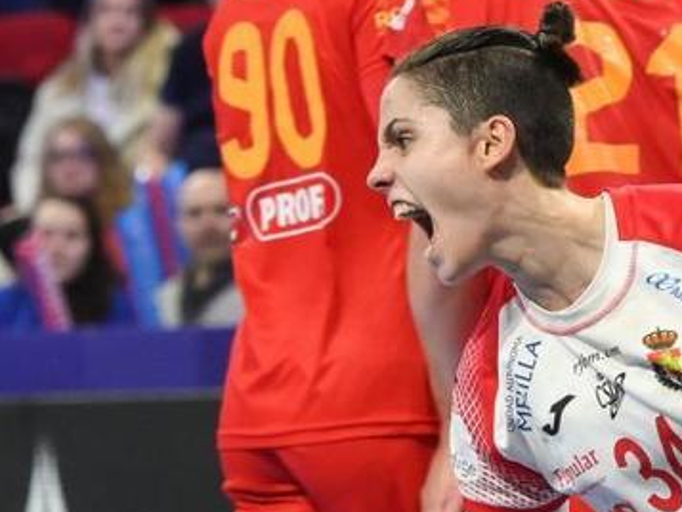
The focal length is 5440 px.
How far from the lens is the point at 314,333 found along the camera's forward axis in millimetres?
7936

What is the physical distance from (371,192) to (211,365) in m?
3.68

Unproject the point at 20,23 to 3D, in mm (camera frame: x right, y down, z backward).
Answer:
(-1215, -879, -20612)

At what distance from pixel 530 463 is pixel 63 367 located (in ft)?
17.4

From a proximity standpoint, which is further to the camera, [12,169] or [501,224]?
[12,169]

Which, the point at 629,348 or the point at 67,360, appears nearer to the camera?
the point at 629,348

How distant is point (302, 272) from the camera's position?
7971 millimetres

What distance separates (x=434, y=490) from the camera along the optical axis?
7.75 meters

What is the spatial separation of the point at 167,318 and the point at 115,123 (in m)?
3.79

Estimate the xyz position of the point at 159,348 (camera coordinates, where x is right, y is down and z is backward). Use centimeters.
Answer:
(-39, 20, -1160)

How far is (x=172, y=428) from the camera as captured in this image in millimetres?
11298

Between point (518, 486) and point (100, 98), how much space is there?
11629 mm

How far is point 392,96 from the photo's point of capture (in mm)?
6421

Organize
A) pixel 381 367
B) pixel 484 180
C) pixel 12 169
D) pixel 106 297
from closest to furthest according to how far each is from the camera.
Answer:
pixel 484 180 < pixel 381 367 < pixel 106 297 < pixel 12 169

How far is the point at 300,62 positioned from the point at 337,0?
0.11 metres

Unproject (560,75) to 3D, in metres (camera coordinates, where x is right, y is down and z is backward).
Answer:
(0.26, -0.21, -6.41)

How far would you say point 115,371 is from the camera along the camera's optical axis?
11674 millimetres

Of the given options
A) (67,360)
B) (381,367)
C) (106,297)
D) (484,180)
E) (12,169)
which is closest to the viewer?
(484,180)

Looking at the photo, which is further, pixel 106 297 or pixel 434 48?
pixel 106 297

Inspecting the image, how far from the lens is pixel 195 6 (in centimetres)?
1979

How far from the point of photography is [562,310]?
6407mm

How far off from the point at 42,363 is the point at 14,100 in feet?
25.3

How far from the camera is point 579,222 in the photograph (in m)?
6.37
